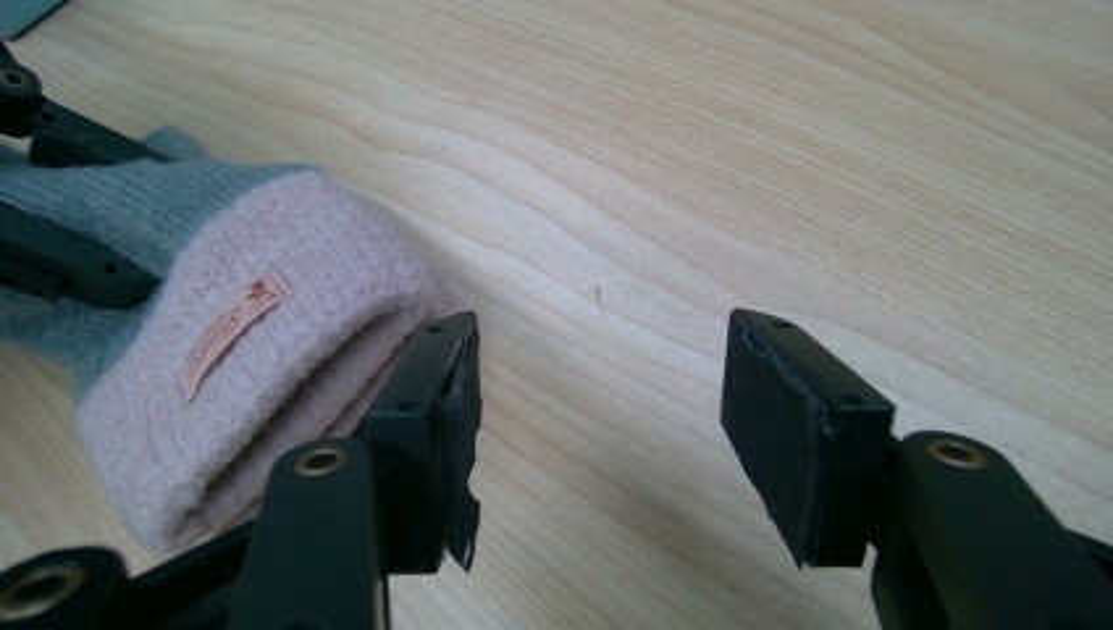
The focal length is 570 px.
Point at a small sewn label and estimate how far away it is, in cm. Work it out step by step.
Location: (269, 290)
Edge pixels: (182, 380), (279, 277)
Span in the image = sqrt((279 - 182)**2 + (380 - 277)**2) = 141 px
Real span ~ 3.1 cm
Distance = focal length * real span / span in the image = 570 * 3.1 / 141 = 12.5 cm
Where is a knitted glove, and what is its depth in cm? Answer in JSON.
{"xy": [234, 371], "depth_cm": 12.6}
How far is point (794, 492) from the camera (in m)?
0.076
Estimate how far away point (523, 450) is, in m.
0.143
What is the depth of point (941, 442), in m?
0.068
